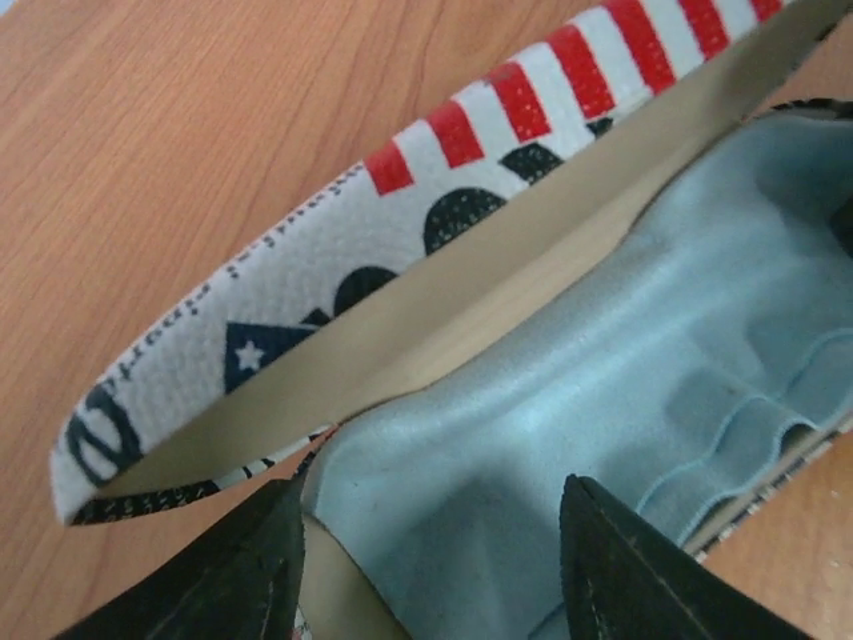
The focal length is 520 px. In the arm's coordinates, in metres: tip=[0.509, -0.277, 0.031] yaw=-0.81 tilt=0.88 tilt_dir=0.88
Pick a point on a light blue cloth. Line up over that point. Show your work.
Light blue cloth: pixel (659, 383)
Spot straight below the gripper: (440, 519)
Gap right in the image ≈ 0.047 m
Gap up in the image ≈ 0.026 m
Image right, in the arm's axes = (cos(yaw), sin(yaw)) = (cos(-0.81), sin(-0.81)) = (0.689, -0.724)
Image up, in the arm's axes = (-sin(yaw), cos(yaw)) = (0.724, 0.689)
Move = gap right × image right + gap up × image up = 0.047 × (0.689, -0.724) + 0.026 × (0.724, 0.689) = (0.051, -0.016) m
Goal = tip + move = (0.509, -0.277) + (0.051, -0.016) = (0.560, -0.293) m
Length of the move = √(0.051² + (-0.016)²) = 0.053 m
Lined up before moving (within 0.02 m)? 0.053 ≥ 0.02, so no
